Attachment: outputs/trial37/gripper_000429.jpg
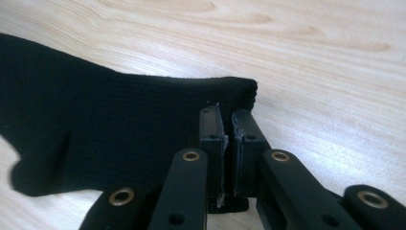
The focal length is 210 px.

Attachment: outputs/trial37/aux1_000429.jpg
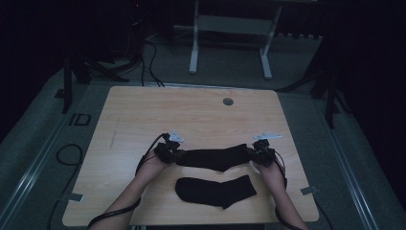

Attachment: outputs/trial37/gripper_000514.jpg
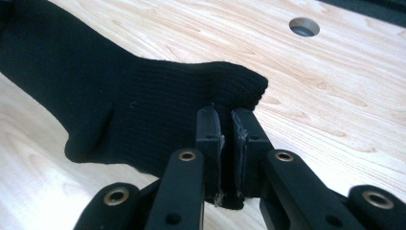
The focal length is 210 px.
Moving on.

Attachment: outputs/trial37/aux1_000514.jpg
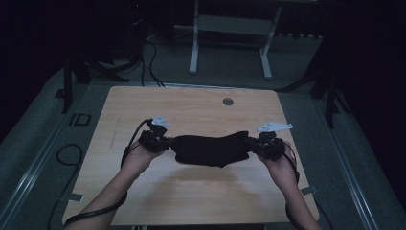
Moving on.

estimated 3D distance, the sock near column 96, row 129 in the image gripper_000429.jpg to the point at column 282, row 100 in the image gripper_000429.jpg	12.1 cm.
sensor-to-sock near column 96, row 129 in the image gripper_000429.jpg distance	12.6 cm.
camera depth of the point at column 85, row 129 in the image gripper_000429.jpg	13.0 cm.
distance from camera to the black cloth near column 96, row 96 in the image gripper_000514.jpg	14.0 cm.
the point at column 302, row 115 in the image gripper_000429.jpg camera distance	13.5 cm.
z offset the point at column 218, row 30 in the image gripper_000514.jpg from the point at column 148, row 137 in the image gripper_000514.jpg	23.2 cm.
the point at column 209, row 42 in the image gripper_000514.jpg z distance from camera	32.8 cm.
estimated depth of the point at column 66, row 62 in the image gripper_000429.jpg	16.8 cm.
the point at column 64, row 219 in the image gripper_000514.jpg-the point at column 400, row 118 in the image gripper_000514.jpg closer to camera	The point at column 64, row 219 in the image gripper_000514.jpg.
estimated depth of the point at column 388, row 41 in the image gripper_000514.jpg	32.8 cm.
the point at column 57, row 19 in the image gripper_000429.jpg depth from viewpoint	19.7 cm.
